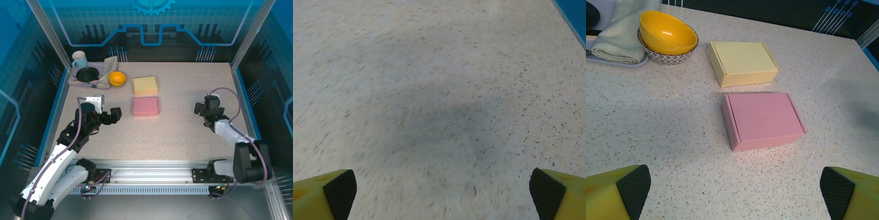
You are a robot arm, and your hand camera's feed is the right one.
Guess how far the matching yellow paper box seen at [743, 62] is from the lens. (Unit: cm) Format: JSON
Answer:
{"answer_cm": 41.2}
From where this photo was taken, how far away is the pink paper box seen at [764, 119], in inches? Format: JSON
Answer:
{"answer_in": 13.6}
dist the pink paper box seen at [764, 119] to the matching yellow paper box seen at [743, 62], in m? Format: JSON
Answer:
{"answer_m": 0.148}
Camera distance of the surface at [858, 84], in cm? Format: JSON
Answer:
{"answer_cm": 59.8}
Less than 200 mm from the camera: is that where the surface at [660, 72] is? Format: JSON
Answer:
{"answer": false}
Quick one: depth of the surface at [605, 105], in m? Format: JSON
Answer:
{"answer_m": 0.311}
